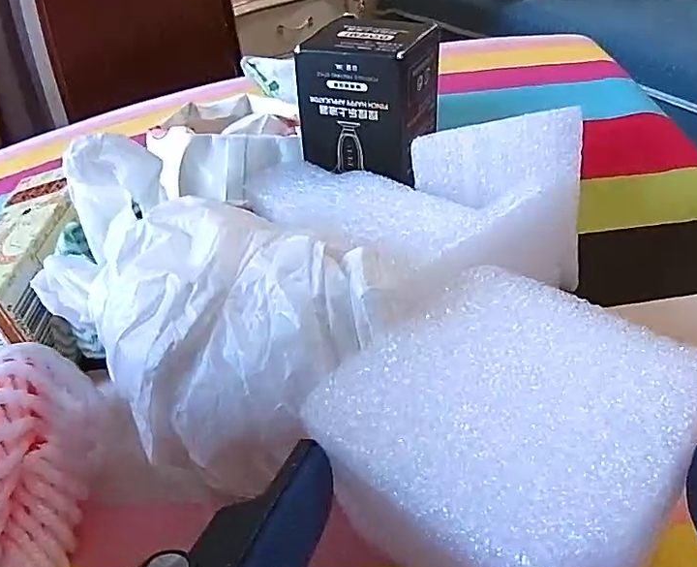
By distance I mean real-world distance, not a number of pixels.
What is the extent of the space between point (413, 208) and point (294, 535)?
97mm

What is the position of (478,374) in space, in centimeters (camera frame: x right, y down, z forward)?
(2.5, 1.8, 11.5)

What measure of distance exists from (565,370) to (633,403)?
1.5 cm

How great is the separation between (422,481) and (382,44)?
141 mm

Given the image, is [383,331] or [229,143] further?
[229,143]

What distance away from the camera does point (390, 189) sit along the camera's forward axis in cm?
17.6

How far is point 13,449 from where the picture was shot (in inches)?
5.64

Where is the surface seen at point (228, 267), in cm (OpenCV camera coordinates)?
(-2.8, -0.4, 13.5)

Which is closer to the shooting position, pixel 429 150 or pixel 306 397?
pixel 306 397

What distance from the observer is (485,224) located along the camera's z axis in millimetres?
156

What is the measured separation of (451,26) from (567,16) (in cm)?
46.3

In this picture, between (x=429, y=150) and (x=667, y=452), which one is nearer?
(x=667, y=452)

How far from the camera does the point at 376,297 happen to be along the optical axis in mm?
127

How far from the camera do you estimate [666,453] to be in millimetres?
91

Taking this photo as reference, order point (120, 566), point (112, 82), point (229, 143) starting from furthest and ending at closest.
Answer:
point (112, 82) → point (229, 143) → point (120, 566)

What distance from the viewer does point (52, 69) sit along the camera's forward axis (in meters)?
0.74

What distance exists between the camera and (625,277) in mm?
199

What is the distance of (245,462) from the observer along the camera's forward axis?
0.452 feet

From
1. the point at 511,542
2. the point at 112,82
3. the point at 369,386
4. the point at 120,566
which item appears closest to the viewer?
the point at 511,542

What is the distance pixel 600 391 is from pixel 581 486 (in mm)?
21

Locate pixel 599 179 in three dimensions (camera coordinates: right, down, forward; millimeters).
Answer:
(114, -49, 255)

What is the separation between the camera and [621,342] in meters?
0.11

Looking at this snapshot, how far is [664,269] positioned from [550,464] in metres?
0.14
